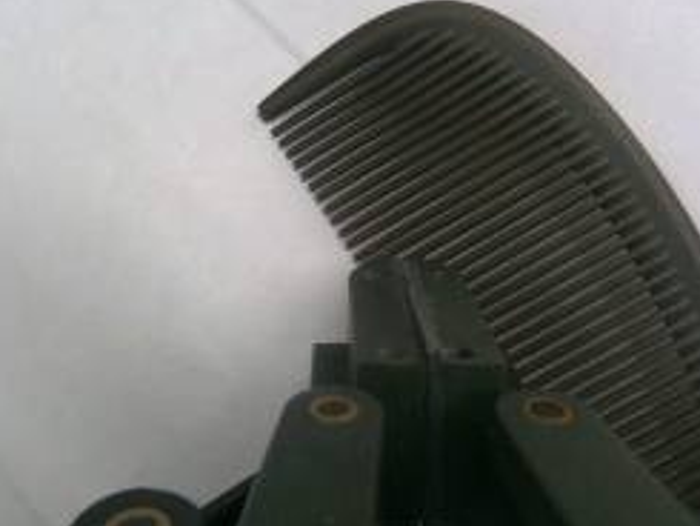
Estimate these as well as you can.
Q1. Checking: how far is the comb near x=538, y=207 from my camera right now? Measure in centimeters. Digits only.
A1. 9.4

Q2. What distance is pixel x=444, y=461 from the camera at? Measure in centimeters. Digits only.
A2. 7.5

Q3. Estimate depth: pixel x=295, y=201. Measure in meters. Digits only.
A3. 0.113

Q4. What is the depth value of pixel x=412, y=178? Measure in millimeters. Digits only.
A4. 97

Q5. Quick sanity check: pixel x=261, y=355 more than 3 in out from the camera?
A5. Yes.

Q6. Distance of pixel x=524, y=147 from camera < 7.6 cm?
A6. No.

